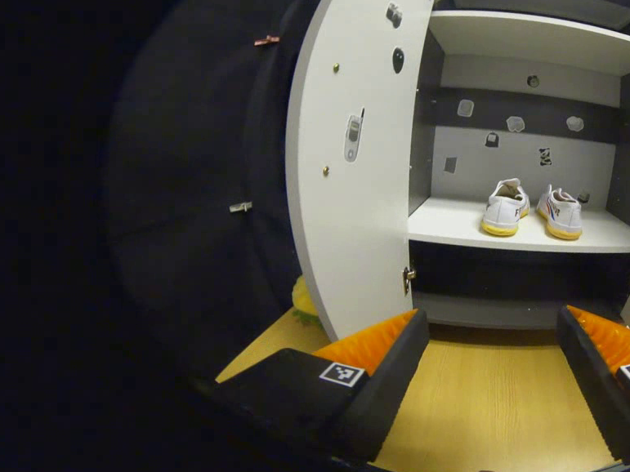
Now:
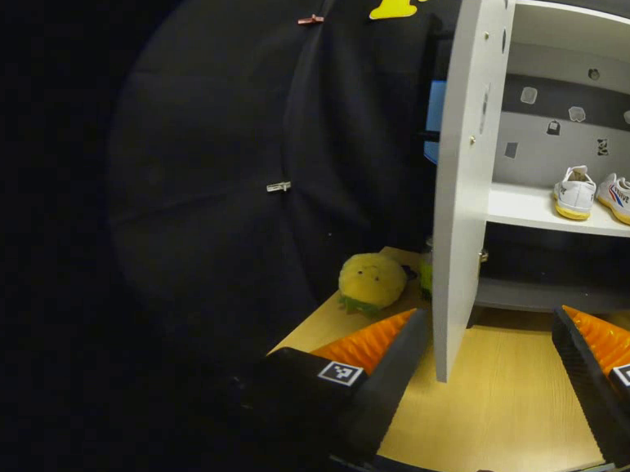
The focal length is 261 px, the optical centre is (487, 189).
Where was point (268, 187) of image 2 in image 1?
[231, 207]
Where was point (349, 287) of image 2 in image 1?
[300, 302]
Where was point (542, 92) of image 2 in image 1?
[480, 104]
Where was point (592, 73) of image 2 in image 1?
[532, 81]
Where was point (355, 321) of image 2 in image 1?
[309, 332]
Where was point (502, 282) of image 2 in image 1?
[445, 297]
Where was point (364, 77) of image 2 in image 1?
hidden
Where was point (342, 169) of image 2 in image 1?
hidden
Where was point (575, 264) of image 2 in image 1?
[520, 278]
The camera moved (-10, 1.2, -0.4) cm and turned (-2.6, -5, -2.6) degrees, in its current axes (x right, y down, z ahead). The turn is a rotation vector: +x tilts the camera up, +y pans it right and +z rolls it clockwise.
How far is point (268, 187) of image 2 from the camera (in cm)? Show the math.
In image 1: (231, 207)
Lens distortion: too large to triangulate
Depth by eye: about 63.4 cm
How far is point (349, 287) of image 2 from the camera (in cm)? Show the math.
In image 1: (300, 302)
Lens distortion: too large to triangulate
Depth by eye: about 49.3 cm
